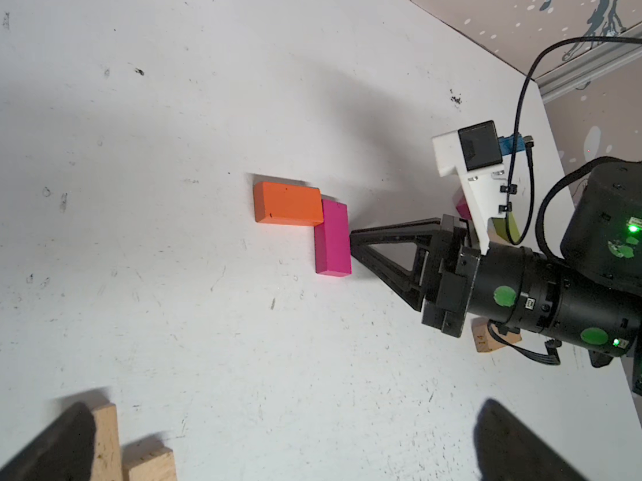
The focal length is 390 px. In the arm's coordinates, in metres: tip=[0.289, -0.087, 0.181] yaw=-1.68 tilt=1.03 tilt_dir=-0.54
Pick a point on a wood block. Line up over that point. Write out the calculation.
Wood block: pixel (152, 475)
Spot straight below the gripper: (113, 400)
Gap right in the image ≈ 0.023 m
Gap up in the image ≈ -0.034 m
Image right, in the arm's axes = (cos(yaw), sin(yaw)) = (cos(-1.68), sin(-1.68)) = (-0.109, -0.994)
Image up, in the arm's axes = (-sin(yaw), cos(yaw)) = (0.994, -0.109)
Move = gap right × image right + gap up × image up = 0.023 × (-0.109, -0.994) + (-0.034) × (0.994, -0.109) = (-0.036, -0.019) m
Target = tip + move = (0.289, -0.087) + (-0.036, -0.019) = (0.253, -0.106) m
Length of the move = √((-0.036)² + (-0.019)²) = 0.041 m
Lined up before moving (within 0.02 m)? 0.041 ≥ 0.02, so no
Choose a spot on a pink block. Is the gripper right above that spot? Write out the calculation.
Pink block: pixel (333, 232)
Spot straight below the gripper: (113, 400)
Gap right in the image ≈ 0.155 m
Gap up in the image ≈ 0.119 m
Image right, in the arm's axes = (cos(yaw), sin(yaw)) = (cos(-1.68), sin(-1.68)) = (-0.109, -0.994)
Image up, in the arm's axes = (-sin(yaw), cos(yaw)) = (0.994, -0.109)
Move = gap right × image right + gap up × image up = 0.155 × (-0.109, -0.994) + 0.119 × (0.994, -0.109) = (0.101, -0.167) m
Target = tip + move = (0.289, -0.087) + (0.101, -0.167) = (0.390, -0.254) m
Length of the move = √(0.101² + (-0.167)²) = 0.195 m
Lined up (within 0.02 m)? 0.195 ≥ 0.02, so no
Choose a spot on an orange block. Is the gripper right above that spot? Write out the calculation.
Orange block: pixel (282, 203)
Spot straight below the gripper: (113, 400)
Gap right in the image ≈ 0.103 m
Gap up in the image ≈ 0.132 m
Image right, in the arm's axes = (cos(yaw), sin(yaw)) = (cos(-1.68), sin(-1.68)) = (-0.109, -0.994)
Image up, in the arm's axes = (-sin(yaw), cos(yaw)) = (0.994, -0.109)
Move = gap right × image right + gap up × image up = 0.103 × (-0.109, -0.994) + 0.132 × (0.994, -0.109) = (0.120, -0.117) m
Target = tip + move = (0.289, -0.087) + (0.120, -0.117) = (0.409, -0.204) m
Length of the move = √(0.120² + (-0.117)²) = 0.168 m
Lined up (within 0.02 m)? 0.168 ≥ 0.02, so no
